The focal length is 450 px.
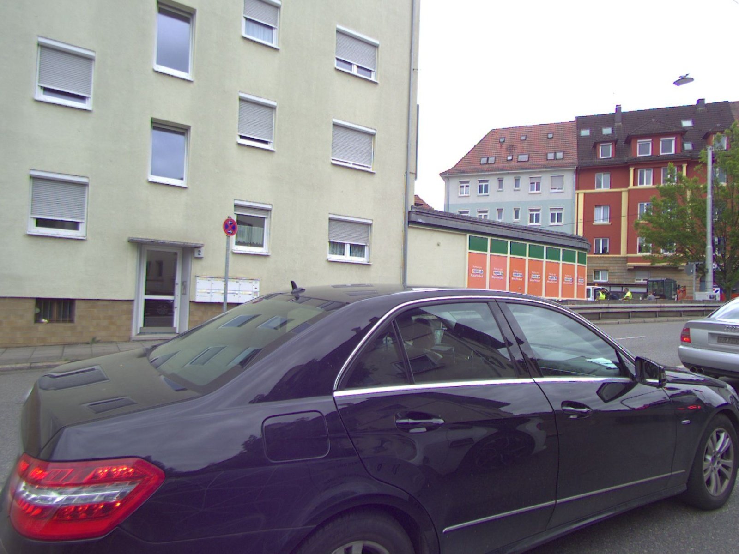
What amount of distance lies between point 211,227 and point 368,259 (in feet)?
16.6

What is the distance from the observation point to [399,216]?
15624mm

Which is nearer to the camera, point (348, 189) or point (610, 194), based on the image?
point (348, 189)

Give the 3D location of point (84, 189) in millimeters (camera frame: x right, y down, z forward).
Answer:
(-6667, -1974, 10585)

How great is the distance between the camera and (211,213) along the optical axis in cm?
1218

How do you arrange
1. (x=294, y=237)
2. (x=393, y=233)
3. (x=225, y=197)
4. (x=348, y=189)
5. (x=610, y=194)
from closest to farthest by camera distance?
(x=225, y=197) → (x=294, y=237) → (x=348, y=189) → (x=393, y=233) → (x=610, y=194)

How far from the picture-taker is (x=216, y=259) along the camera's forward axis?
1225 cm

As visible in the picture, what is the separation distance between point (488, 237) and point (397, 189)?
15.4 ft

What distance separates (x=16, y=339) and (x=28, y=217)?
2618 mm

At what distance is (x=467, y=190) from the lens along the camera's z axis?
5284cm

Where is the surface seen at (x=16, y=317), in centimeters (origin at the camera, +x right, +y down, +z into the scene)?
(-772, 85, 988)

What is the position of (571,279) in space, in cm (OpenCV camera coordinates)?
(931, 11, 2108)

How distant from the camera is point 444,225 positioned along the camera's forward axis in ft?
55.0

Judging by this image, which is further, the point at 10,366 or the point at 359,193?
the point at 359,193

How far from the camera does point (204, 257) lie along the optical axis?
1206 centimetres

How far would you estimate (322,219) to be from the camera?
14015 millimetres

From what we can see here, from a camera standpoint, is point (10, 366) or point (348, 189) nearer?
point (10, 366)

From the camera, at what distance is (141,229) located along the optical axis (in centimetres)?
1125

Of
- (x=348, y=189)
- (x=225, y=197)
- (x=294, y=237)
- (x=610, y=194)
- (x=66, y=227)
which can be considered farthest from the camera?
(x=610, y=194)

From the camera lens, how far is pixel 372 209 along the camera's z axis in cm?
1506

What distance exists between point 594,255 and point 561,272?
30.9 metres

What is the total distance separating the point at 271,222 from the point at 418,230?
556cm

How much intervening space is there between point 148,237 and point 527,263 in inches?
579
